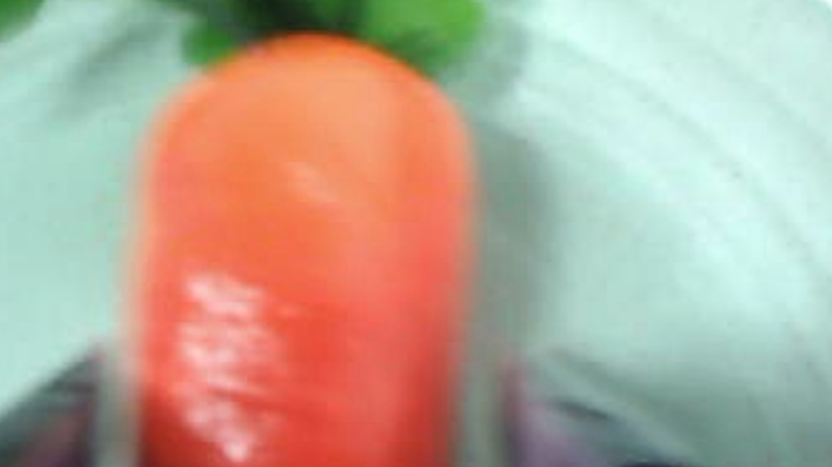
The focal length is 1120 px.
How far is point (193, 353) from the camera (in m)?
0.118
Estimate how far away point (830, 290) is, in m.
0.135
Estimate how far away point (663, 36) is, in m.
0.151
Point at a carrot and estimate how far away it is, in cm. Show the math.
Pixel: (301, 263)
Edge pixels: (136, 398), (450, 398)
Span in pixels = 450 - 136 = 314 px
Actual span: about 3.5 cm
Distance from the camera = focal length * actual span / span in pixels = 1120 * 3.5 / 314 = 12.5 cm
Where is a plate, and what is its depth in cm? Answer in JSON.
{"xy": [768, 243], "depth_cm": 14.1}
